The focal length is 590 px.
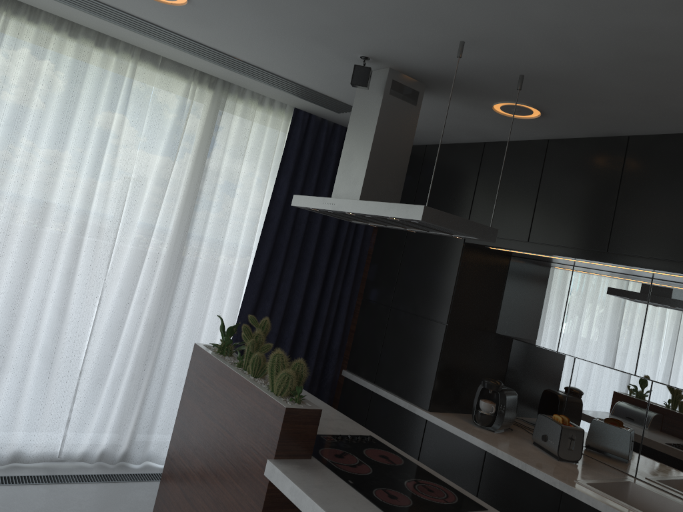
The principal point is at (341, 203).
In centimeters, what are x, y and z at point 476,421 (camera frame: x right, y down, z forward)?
(85, 137, 370)

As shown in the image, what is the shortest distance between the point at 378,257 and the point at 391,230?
23 centimetres

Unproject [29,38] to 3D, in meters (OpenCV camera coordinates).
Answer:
(-1.77, -0.94, 3.35)

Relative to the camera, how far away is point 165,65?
376 centimetres

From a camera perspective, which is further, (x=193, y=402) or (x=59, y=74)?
(x=59, y=74)

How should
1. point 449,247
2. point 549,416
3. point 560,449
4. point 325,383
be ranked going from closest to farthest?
point 560,449
point 549,416
point 449,247
point 325,383

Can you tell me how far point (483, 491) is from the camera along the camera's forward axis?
3287mm

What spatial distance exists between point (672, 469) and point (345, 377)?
221 centimetres

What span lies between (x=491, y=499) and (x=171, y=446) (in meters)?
1.76

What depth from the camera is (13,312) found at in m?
3.31

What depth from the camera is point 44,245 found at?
3446 mm

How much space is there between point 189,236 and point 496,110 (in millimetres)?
2111

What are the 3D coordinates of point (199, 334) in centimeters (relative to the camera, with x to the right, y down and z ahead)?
(-95, 87, 393)

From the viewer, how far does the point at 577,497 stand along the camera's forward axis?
2.82 meters

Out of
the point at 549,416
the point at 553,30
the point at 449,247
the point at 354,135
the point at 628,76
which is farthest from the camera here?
the point at 449,247

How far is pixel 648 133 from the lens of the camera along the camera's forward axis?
9.80 ft

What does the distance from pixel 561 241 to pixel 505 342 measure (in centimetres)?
116

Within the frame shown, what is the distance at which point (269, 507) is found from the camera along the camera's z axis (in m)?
2.32

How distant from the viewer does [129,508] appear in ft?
10.6

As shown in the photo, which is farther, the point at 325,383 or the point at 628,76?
the point at 325,383

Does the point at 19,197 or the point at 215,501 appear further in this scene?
the point at 19,197

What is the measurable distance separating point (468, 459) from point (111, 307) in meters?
2.34

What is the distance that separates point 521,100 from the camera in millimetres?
2936
